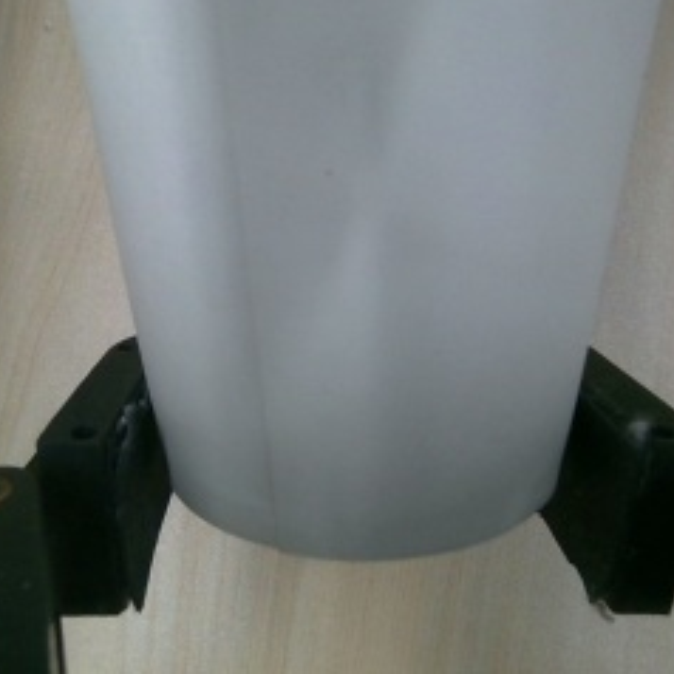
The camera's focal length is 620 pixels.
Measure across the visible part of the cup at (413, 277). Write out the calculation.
Real size ≈ 5.0 cm
Endpoints: (126, 277), (601, 277)
Size in pixels = 601 - 126 = 475 px
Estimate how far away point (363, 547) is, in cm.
6.8
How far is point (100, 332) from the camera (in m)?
0.158
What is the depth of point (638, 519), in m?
0.067
